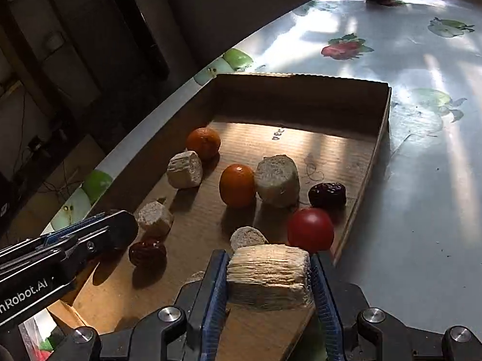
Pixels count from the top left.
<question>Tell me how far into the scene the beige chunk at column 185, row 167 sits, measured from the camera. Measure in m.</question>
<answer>The camera is 0.240 meters from the beige chunk at column 185, row 167.</answer>
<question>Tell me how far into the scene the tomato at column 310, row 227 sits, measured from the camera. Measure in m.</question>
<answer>The camera is 0.174 meters from the tomato at column 310, row 227.</answer>
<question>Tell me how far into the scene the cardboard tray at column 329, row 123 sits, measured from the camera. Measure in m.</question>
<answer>The camera is 0.267 meters from the cardboard tray at column 329, row 123.</answer>
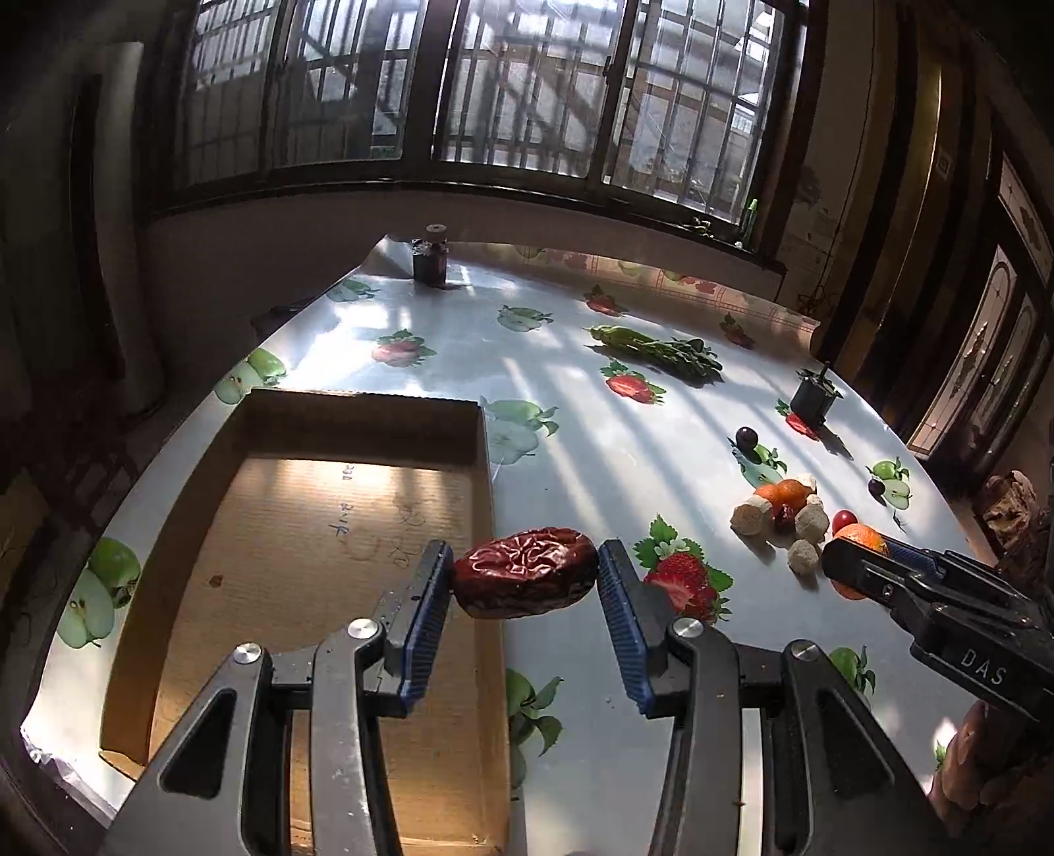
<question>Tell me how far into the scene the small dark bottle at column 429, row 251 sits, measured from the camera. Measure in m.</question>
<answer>The camera is 0.576 meters from the small dark bottle at column 429, row 251.</answer>
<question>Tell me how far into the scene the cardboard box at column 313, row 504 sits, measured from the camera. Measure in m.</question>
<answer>The camera is 0.249 meters from the cardboard box at column 313, row 504.</answer>
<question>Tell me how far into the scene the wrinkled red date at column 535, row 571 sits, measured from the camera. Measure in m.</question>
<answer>The camera is 0.099 meters from the wrinkled red date at column 535, row 571.</answer>
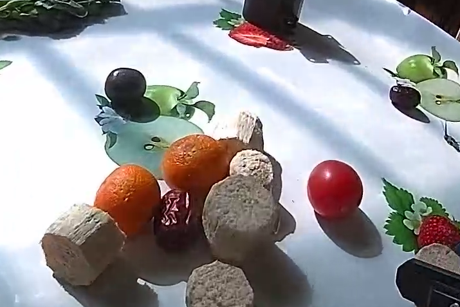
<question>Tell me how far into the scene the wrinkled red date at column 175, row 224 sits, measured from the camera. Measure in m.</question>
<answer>The camera is 0.171 meters from the wrinkled red date at column 175, row 224.</answer>
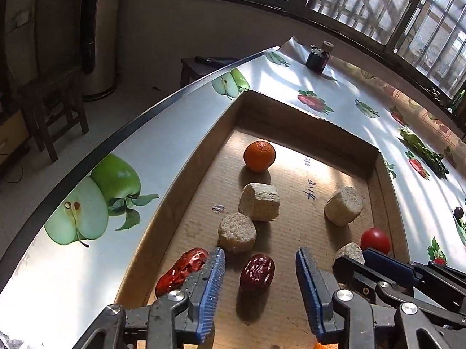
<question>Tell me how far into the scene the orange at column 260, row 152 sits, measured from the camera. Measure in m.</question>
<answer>The camera is 0.198 meters from the orange at column 260, row 152.</answer>
